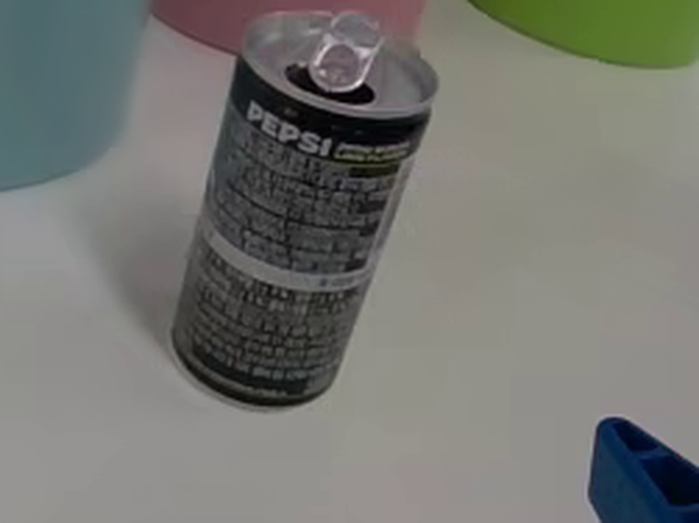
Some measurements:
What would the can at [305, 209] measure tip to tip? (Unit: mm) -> about 115 millimetres
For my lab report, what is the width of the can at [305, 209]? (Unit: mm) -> about 50 millimetres
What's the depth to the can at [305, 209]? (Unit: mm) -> about 280 millimetres
